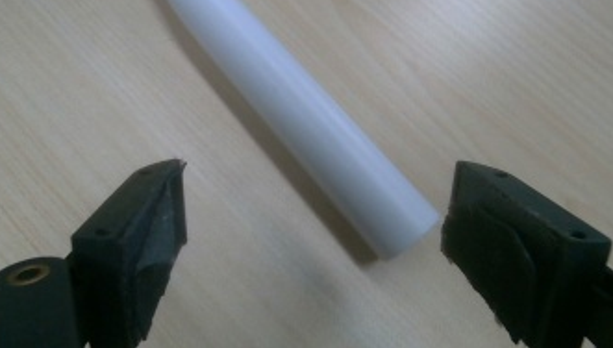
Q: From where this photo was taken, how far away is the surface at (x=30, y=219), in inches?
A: 5.2 inches
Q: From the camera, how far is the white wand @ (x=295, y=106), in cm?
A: 14.8 centimeters
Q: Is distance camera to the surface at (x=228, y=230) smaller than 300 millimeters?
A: yep
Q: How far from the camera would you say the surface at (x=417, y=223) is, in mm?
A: 140 millimeters
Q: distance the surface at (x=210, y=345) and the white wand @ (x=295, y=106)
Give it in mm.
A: 87 millimeters
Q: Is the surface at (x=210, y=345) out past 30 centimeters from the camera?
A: nope
